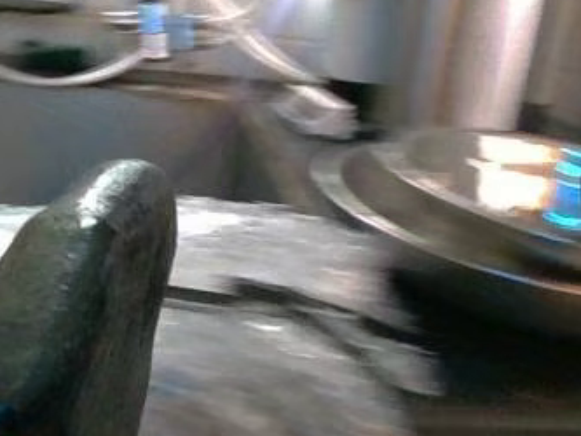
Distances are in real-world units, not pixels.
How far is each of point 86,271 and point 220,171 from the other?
0.603 meters

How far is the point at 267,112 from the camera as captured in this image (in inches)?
21.99

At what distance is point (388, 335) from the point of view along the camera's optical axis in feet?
0.721

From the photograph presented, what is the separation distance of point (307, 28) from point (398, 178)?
0.427 metres

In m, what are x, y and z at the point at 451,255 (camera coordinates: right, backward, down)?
(0.053, -0.233, 0.012)

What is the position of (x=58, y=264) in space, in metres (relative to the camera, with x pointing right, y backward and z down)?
(-0.021, -0.063, 0.004)

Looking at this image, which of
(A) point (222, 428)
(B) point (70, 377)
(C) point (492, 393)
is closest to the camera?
(B) point (70, 377)

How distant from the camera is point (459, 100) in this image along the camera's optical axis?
1.580 ft

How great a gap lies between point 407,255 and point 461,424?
0.065 m

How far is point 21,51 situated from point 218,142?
0.192 m

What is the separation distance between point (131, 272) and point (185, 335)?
119 mm

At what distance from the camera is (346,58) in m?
0.577

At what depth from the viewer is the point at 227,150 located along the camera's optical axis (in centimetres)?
65.3

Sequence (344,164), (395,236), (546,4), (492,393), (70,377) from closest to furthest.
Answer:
(70,377), (492,393), (395,236), (344,164), (546,4)

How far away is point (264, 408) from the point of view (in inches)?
7.21

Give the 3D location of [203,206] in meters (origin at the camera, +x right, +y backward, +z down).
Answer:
(-0.031, -0.247, -0.005)

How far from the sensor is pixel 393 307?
23.8 cm

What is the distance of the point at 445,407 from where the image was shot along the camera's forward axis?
202mm

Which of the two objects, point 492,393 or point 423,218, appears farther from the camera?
point 423,218

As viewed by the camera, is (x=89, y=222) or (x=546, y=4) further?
(x=546, y=4)

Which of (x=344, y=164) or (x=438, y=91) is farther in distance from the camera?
(x=438, y=91)

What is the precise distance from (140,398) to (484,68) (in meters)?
0.440

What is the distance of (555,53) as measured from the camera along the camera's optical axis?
20.56 inches
